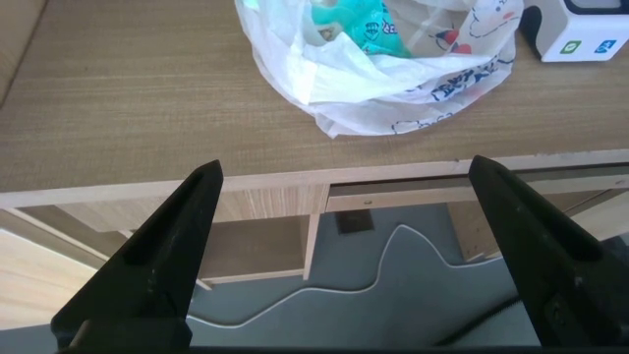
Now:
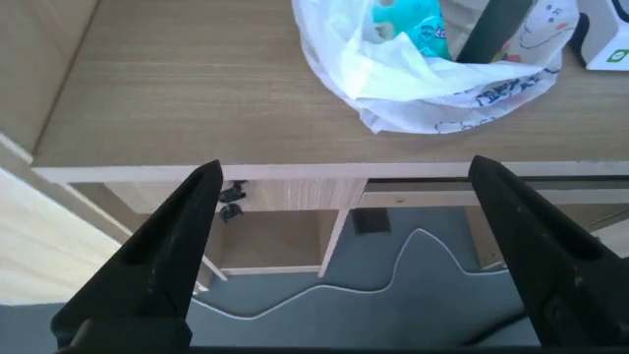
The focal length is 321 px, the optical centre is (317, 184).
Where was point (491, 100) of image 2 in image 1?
[447, 94]
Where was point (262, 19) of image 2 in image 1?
[215, 25]
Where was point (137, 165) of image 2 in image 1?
[82, 186]
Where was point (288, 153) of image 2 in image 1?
[241, 164]
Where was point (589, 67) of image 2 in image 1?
[544, 59]
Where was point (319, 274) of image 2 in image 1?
[304, 277]
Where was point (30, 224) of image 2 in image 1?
out of view
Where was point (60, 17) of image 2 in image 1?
out of view
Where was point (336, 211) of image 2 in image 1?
[307, 217]
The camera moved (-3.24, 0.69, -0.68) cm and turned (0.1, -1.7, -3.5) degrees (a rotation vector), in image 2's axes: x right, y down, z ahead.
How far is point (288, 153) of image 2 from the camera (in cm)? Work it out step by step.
Same point in image 1: (241, 164)
Lens distortion: small
Without the rotation = (241, 164) rotated by (-0.1, 1.7, 3.5) degrees = (252, 160)
Shift in x = 252 - 288 = -36 px
Pixels from centre = 252 - 317 = -65 px
Depth = (focal length * move right - pixels from centre * move ahead) / shift = (321 * (-3.24) - (-65) * (-0.68)) / (-36) = (-1040.04 - 44.2) / (-36) = -1084.24 / (-36) = 30.1 cm
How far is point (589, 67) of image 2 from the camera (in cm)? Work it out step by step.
Same point in image 1: (544, 59)
Lens distortion: small
Without the rotation = (544, 59) rotated by (-0.1, 1.7, 3.5) degrees = (566, 72)
Shift in x = 566 - 589 = -23 px
Pixels from centre = 566 - 317 = 249 px
Depth = (focal length * move right - pixels from centre * move ahead) / shift = (321 * (-3.24) - 249 * (-0.68)) / (-23) = (-1040.04 - (-169.32)) / (-23) = -870.72 / (-23) = 37.9 cm
